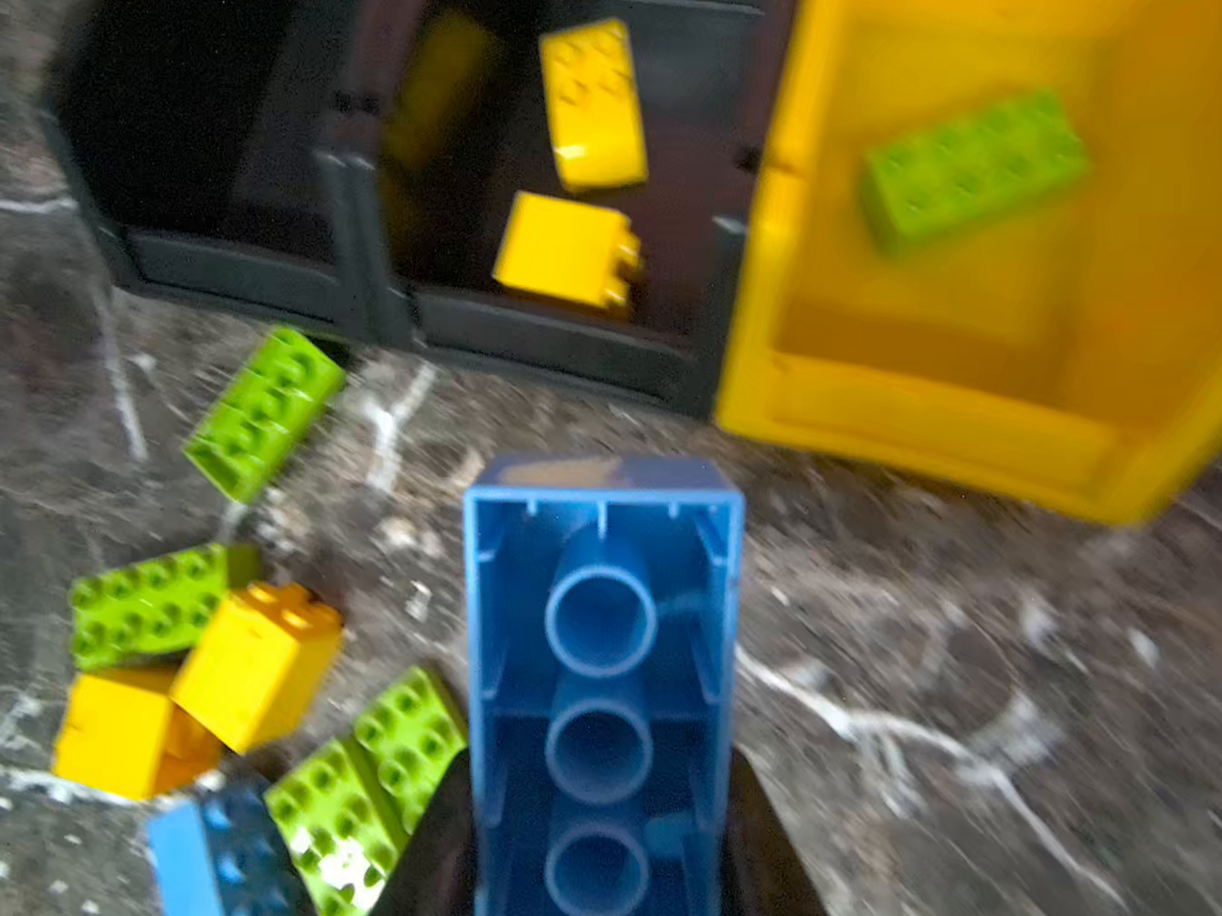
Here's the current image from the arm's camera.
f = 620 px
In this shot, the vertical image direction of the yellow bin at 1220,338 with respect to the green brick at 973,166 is down.
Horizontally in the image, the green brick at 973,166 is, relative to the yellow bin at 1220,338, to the left.
